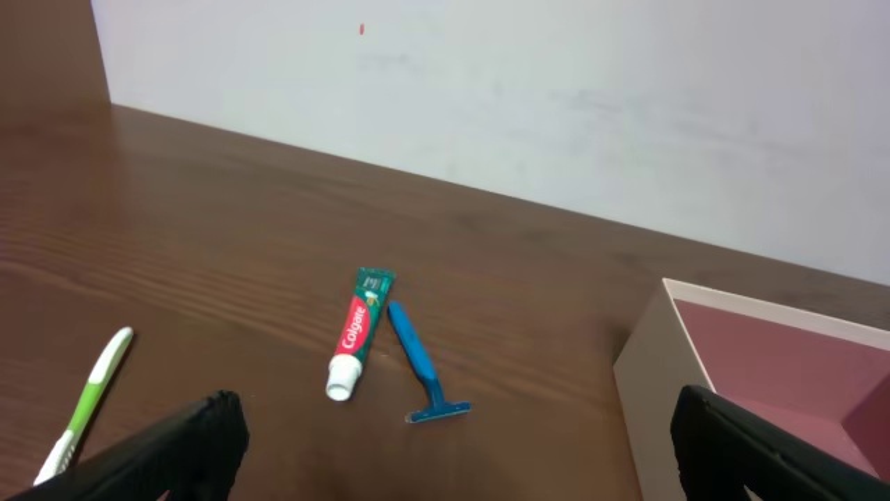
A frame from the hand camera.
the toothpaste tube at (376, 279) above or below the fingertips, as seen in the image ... Above
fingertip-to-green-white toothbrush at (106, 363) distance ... 274 mm
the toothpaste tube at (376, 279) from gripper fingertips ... 300 mm
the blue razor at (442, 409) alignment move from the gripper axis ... Left: 4 mm, down: 148 mm
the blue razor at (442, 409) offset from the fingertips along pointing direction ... 147 mm
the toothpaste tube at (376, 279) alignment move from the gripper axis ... Left: 63 mm, down: 120 mm
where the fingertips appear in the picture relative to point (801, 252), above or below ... Below
